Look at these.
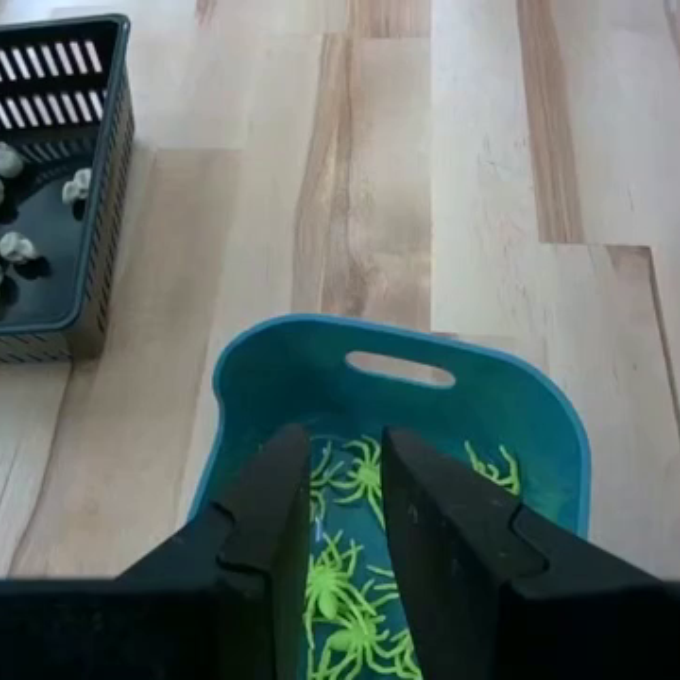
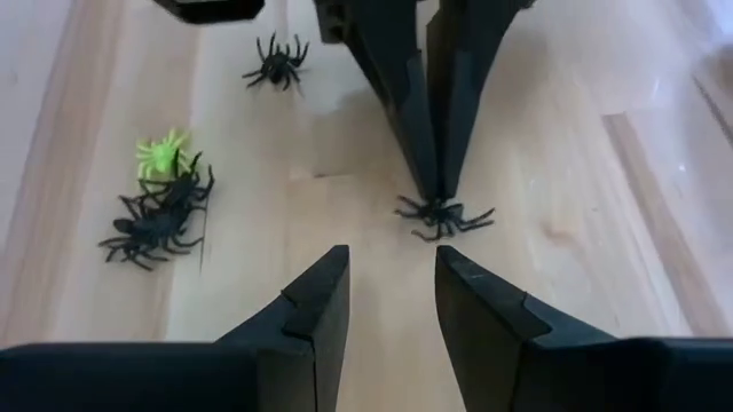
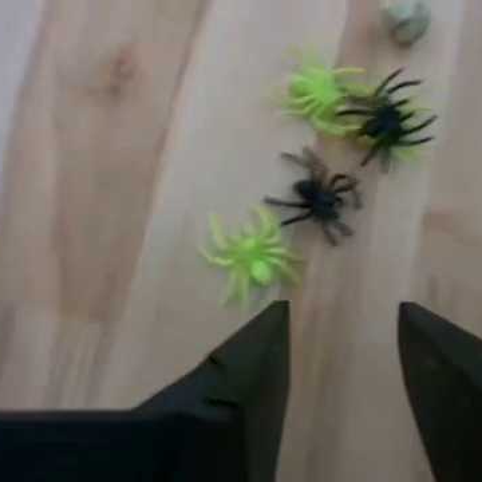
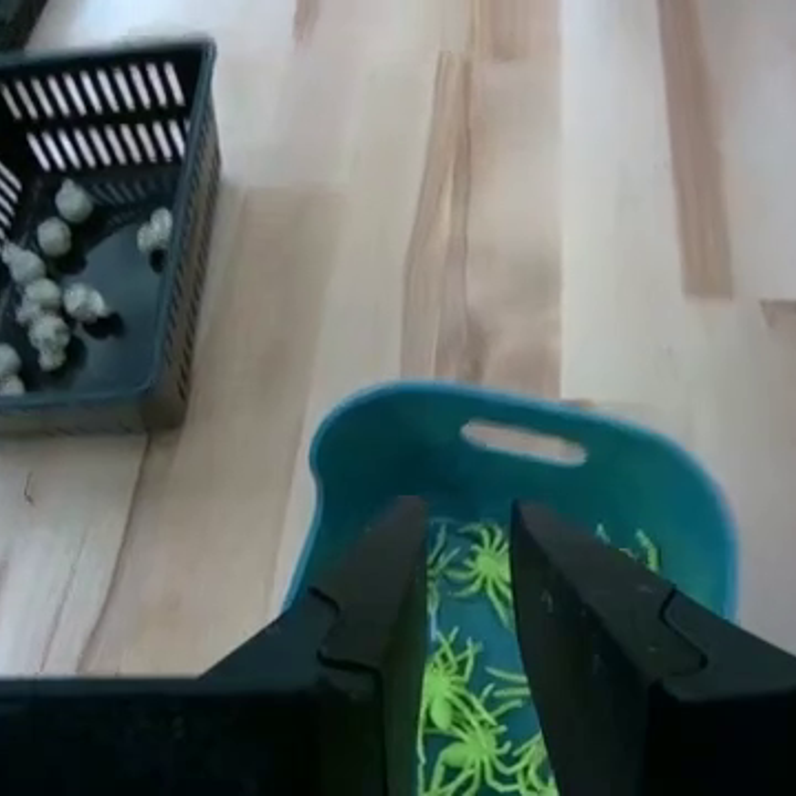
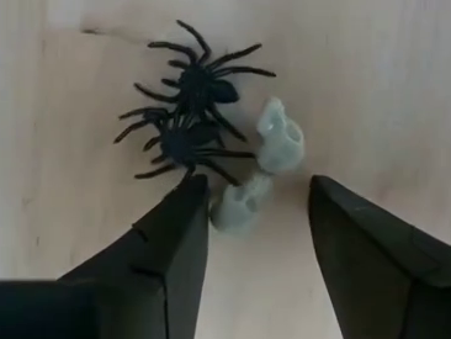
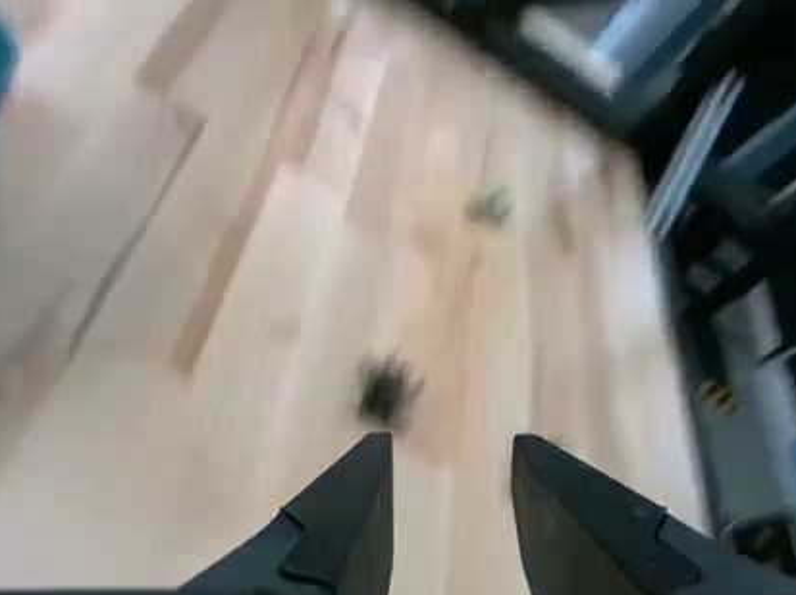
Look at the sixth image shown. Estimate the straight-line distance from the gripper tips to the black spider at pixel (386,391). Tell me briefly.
approx 19.5 cm
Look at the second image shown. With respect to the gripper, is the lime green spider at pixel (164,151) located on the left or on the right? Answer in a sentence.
That's left.
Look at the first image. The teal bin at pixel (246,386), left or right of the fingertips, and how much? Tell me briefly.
Probably 2.4 cm to the left.
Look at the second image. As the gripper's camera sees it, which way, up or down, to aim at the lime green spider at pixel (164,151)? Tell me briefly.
Should be up.
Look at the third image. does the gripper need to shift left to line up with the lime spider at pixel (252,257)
Yes.
